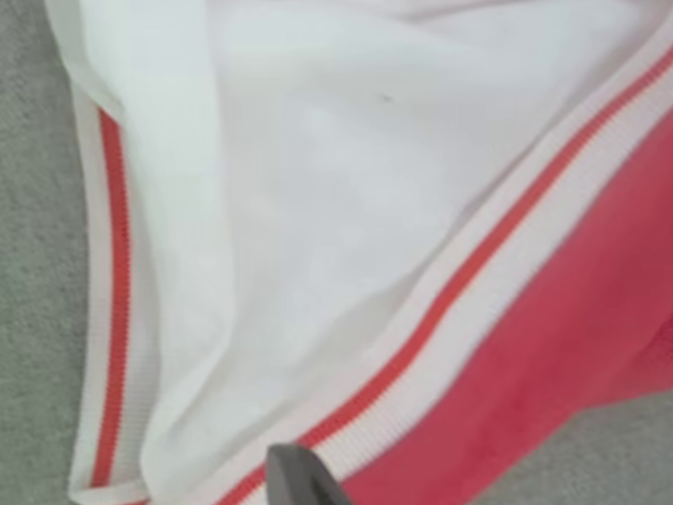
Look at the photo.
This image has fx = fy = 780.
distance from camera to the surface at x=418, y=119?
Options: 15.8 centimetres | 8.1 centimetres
15.8 centimetres
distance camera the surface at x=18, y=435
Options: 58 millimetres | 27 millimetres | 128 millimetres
128 millimetres
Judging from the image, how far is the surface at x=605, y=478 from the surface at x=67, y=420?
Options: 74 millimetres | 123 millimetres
123 millimetres
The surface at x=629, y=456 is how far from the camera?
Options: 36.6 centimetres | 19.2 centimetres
19.2 centimetres
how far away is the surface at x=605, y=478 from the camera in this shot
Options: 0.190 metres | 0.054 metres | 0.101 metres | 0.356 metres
0.190 metres
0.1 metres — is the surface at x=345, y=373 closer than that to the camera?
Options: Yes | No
No
